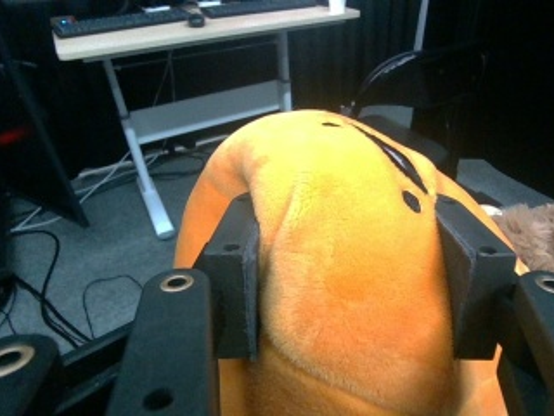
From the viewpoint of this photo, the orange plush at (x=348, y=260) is 7.9 centimetres away.
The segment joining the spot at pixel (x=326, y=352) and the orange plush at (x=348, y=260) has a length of 1.9 centimetres.
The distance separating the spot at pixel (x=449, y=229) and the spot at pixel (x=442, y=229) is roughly 0.3 centimetres.
